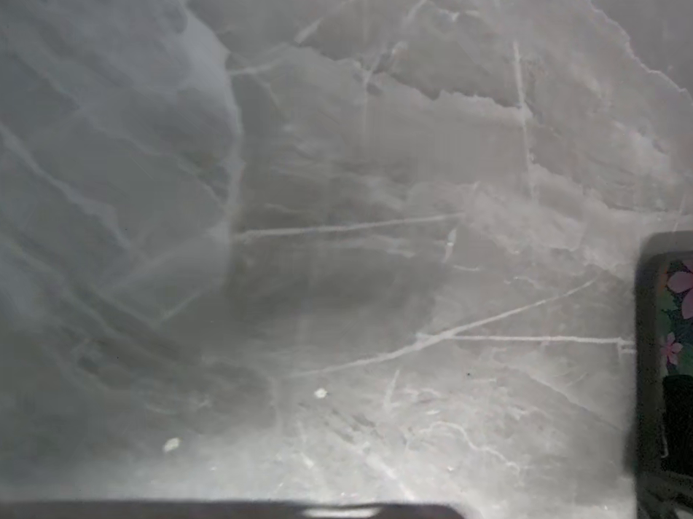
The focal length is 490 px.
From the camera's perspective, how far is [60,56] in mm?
135

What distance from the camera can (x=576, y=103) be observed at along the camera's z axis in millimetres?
177

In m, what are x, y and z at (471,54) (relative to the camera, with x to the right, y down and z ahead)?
(0.042, -0.063, 0.165)

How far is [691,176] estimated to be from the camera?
0.638 ft

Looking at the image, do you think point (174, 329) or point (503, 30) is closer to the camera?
point (174, 329)

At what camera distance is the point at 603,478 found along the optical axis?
6.93 inches

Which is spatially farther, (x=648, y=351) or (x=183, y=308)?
(x=648, y=351)

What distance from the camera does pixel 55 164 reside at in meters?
0.133

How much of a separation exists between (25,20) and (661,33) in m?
0.212

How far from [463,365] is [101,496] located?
0.105 m

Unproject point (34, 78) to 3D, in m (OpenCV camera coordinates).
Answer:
(-0.068, -0.037, 0.133)

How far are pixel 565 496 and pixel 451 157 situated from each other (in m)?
0.129

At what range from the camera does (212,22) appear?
14.4 cm

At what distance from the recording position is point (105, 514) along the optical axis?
13.1 cm

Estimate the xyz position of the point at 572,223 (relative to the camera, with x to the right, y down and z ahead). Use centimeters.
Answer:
(8.6, -1.3, 17.5)

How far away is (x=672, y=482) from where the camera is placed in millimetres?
152

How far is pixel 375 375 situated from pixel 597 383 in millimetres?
95

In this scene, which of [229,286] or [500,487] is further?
[500,487]

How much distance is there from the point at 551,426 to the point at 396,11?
5.65 inches

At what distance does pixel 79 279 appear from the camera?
0.437 feet
